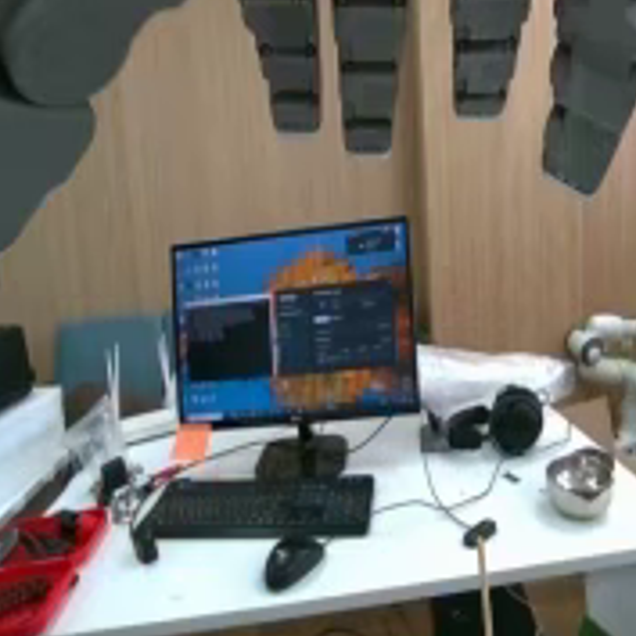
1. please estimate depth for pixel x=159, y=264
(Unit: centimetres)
The camera is 284.5 cm from pixel x=159, y=264.
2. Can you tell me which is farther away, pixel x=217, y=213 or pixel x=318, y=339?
Pixel x=217, y=213 sits farther back.
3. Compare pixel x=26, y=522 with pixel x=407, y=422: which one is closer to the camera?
Pixel x=26, y=522, I think.
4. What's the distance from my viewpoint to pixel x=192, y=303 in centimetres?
The depth is 114.7 cm.
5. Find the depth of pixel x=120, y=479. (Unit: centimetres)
Pixel x=120, y=479 sits about 112.9 cm away.
